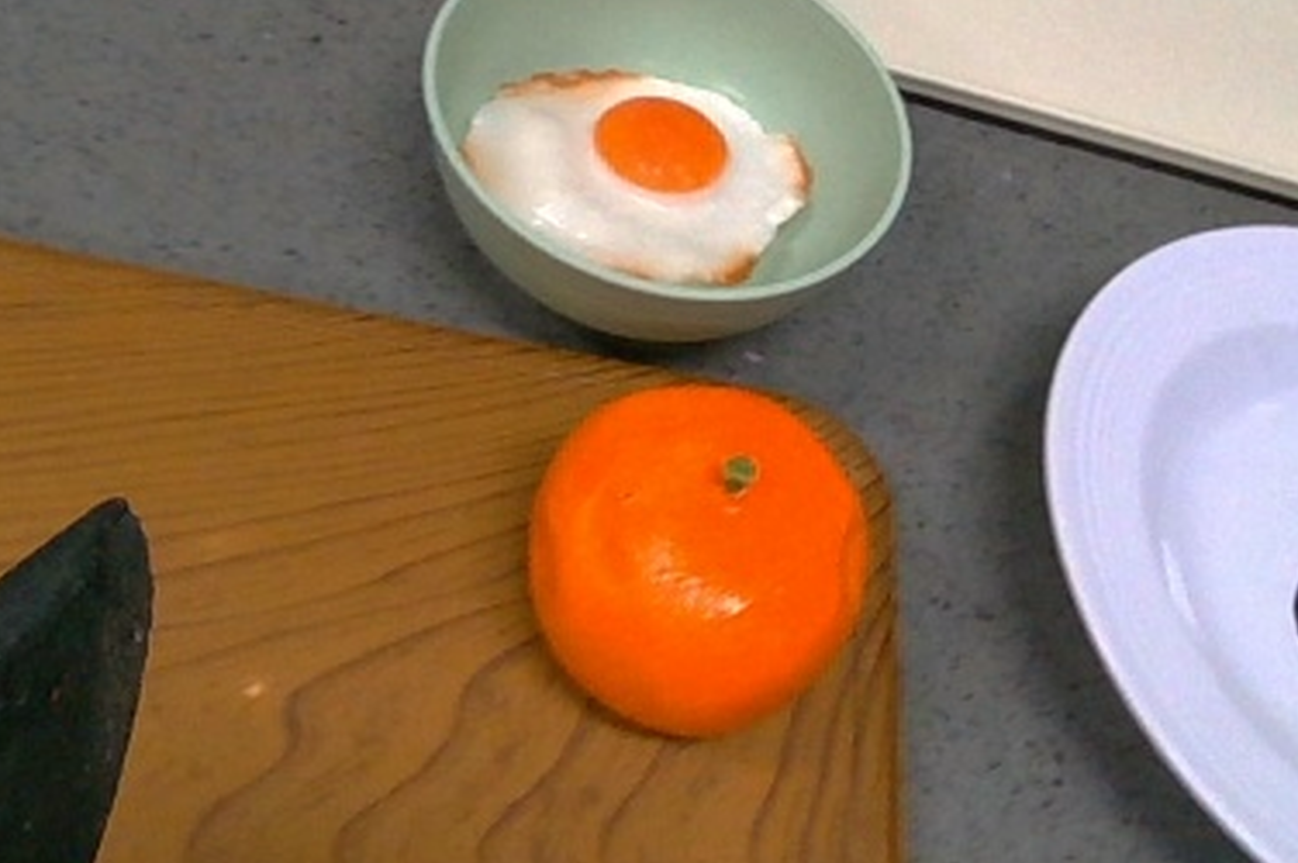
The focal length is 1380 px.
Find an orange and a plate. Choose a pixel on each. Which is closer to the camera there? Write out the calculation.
Orange: pixel (695, 554), depth ≈ 27.7 cm
Plate: pixel (1275, 495), depth ≈ 39.3 cm
Comparison: 27.7 < 39.3
Closer: orange
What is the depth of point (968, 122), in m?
0.476
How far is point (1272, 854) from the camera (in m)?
0.294
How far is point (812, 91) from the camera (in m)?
0.408
